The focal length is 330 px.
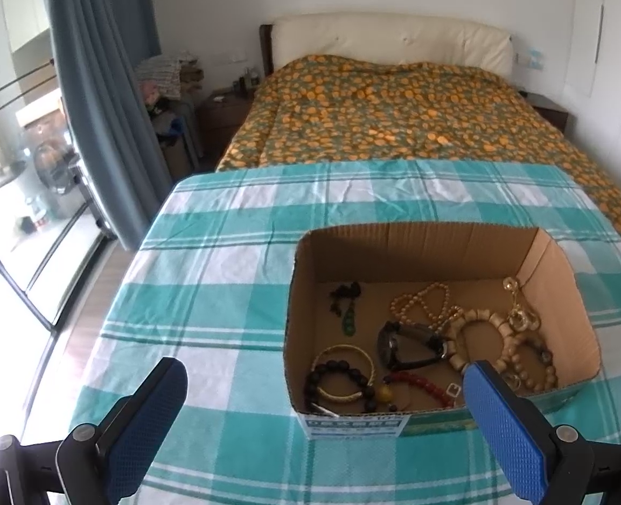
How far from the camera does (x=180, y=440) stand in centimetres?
28.6

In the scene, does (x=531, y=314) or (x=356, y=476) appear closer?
(x=356, y=476)

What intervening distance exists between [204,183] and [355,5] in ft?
6.480

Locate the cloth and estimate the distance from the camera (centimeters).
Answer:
(230, 298), 42.1 centimeters

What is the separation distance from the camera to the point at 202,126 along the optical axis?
220.1 centimetres

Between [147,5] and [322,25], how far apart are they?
1305 mm

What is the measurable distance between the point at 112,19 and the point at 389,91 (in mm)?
1608

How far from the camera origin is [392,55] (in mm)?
1845

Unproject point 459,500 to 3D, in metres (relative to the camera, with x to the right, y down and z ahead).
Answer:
(0.133, 0.223, 0.216)

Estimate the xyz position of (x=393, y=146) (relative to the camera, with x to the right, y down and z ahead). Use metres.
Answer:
(0.344, -0.448, 1.321)

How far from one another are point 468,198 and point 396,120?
1143 mm

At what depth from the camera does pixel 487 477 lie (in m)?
0.227

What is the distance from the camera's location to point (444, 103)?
66.30 inches

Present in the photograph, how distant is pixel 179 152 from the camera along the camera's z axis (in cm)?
204.1

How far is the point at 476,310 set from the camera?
1.137 feet

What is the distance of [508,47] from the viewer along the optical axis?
1715 mm

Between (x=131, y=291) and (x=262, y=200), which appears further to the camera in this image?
(x=262, y=200)

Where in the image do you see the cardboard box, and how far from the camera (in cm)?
[566, 277], 28.4 cm

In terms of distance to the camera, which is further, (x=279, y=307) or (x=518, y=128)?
(x=518, y=128)
